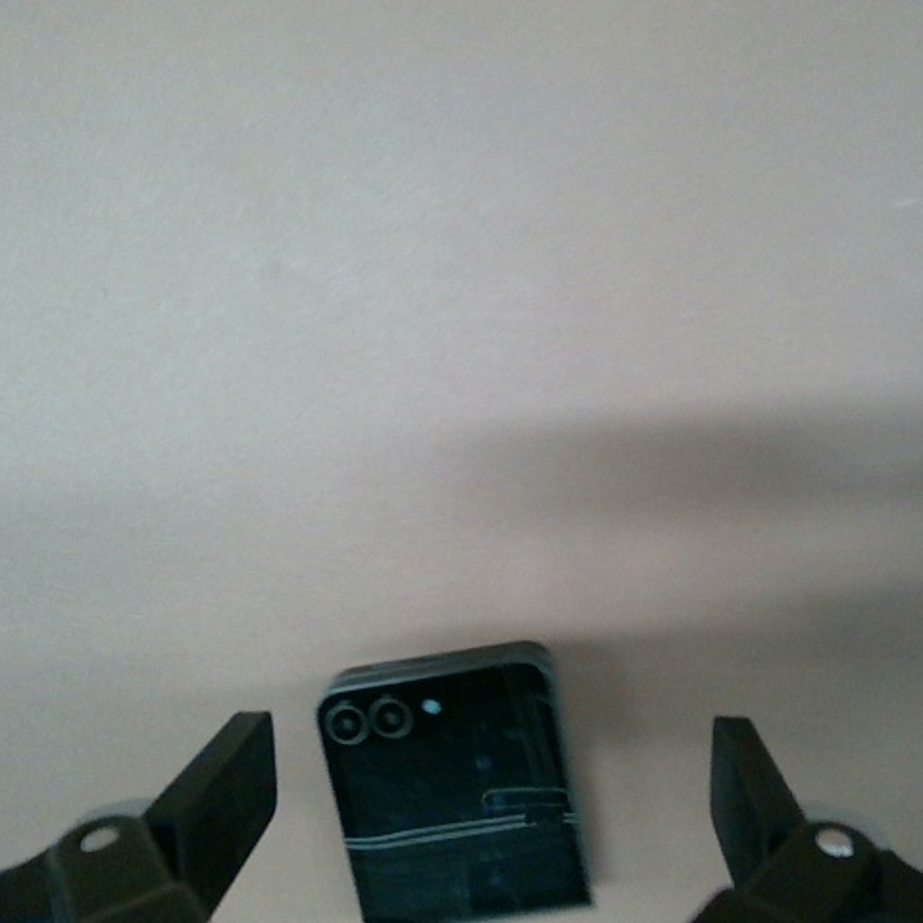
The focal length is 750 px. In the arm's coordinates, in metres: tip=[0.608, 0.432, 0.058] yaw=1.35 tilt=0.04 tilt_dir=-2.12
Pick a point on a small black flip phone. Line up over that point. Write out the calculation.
Small black flip phone: pixel (458, 779)
Going straight down, the gripper lands at: (516, 652)
Gap right in the image ≈ -0.017 m
Gap up in the image ≈ -0.037 m
Image right, in the arm's axes = (cos(yaw), sin(yaw)) = (cos(1.35), sin(1.35)) = (0.219, 0.976)
Image up, in the arm's axes = (-sin(yaw), cos(yaw)) = (-0.976, 0.219)
Move = gap right · image right + gap up · image up = -0.017 · (0.219, 0.976) + (-0.037) · (-0.976, 0.219) = (0.032, -0.025) m
Goal = tip + move = (0.608, 0.432) + (0.032, -0.025) = (0.640, 0.407) m
Length of the move = √(0.032² + (-0.025)²) = 0.041 m
Lined up already (within 0.02 m)? 0.041 ≥ 0.02, so no
